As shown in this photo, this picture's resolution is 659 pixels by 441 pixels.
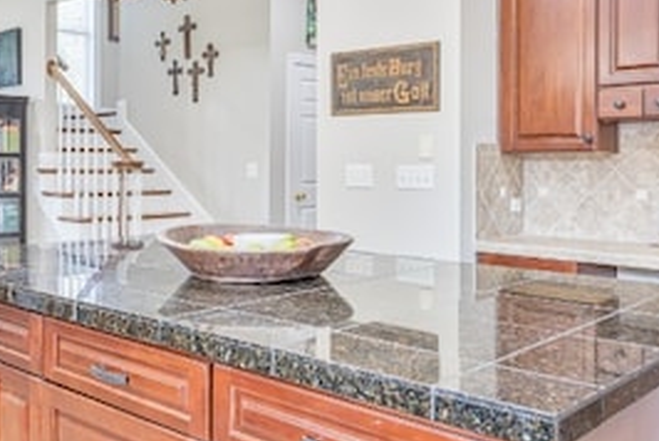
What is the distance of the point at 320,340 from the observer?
1476 mm

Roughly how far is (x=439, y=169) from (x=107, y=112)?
4.58 metres

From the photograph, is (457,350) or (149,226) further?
(149,226)

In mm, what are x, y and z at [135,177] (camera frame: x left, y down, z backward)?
(1751, -387, -6813)

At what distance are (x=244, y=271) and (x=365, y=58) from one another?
243 centimetres

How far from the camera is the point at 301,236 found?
2412 millimetres

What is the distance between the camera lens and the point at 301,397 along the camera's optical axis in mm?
1400

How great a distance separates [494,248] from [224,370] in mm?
2716

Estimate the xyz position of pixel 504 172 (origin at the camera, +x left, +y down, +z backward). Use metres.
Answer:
(-0.89, -0.27, -4.33)

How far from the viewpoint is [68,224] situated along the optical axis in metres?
6.26

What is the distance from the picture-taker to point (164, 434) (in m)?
1.64

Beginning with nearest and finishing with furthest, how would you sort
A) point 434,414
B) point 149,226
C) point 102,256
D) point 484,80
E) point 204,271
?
1. point 434,414
2. point 204,271
3. point 102,256
4. point 484,80
5. point 149,226

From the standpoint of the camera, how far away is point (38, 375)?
6.32 feet

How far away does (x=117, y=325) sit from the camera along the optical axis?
166 centimetres

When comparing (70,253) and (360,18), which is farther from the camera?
(360,18)

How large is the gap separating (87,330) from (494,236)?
2787 millimetres

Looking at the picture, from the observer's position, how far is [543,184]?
4523 millimetres

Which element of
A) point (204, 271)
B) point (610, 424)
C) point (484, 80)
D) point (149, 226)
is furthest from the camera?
point (149, 226)

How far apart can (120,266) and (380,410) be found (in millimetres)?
1235

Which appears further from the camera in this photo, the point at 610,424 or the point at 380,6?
the point at 380,6

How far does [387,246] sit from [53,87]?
3.60 meters

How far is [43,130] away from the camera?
641cm

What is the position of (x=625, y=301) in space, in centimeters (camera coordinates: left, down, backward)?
(-65, 18, -193)
